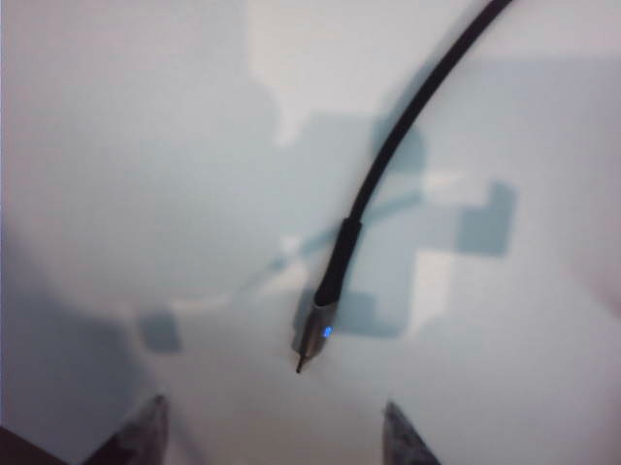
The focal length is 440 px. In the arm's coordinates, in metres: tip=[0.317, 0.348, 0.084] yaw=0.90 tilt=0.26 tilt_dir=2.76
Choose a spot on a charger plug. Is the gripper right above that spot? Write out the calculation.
Charger plug: at (315, 334)
Going straight down, the gripper lands at: (301, 306)
Gap right in the image ≈ 0.005 m
Gap up in the image ≈ -0.008 m
Image right, in the arm's axes = (cos(yaw), sin(yaw)) = (cos(0.90), sin(0.90)) = (0.622, 0.783)
Image up, in the arm's axes = (-sin(yaw), cos(yaw)) = (-0.783, 0.622)
Move = gap right × image right + gap up × image up = 0.005 × (0.622, 0.783) + (-0.008) × (-0.783, 0.622) = (0.009, -0.001) m
Target = tip + move = (0.317, 0.348) + (0.009, -0.001) = (0.326, 0.347) m
Length of the move = √(0.009² + (-0.001)²) = 0.009 m
Lined up (within 0.02 m)? 0.009 < 0.02, so yes
